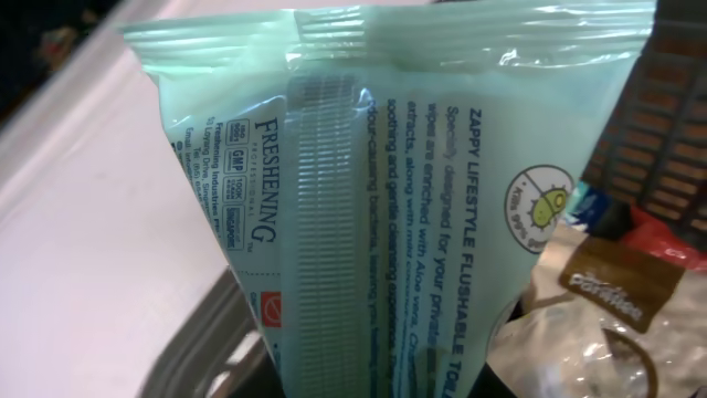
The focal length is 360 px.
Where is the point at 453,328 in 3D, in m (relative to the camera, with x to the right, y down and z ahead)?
(0.019, 0.025, 0.069)

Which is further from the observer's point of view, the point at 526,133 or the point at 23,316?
the point at 23,316

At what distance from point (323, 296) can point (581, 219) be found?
339mm

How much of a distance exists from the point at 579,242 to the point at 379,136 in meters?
0.314

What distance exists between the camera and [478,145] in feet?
0.224

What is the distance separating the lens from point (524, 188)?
2.66 inches

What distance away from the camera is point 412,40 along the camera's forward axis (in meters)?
0.073

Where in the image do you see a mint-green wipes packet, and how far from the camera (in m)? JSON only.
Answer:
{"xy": [408, 210], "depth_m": 0.070}

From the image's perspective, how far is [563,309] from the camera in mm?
274

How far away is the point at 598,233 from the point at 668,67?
155mm

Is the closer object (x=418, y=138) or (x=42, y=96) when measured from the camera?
(x=418, y=138)

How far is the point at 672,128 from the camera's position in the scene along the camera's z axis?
0.249m

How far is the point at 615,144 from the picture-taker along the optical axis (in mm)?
290

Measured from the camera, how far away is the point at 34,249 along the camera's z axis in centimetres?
30.8

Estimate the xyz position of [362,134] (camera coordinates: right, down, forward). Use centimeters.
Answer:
(0.1, -1.3, 6.9)

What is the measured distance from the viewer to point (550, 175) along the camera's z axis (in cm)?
6.8

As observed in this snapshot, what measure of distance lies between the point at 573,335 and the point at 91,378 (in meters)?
0.449

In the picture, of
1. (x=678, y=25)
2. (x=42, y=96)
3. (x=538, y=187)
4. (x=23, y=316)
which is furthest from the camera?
(x=23, y=316)
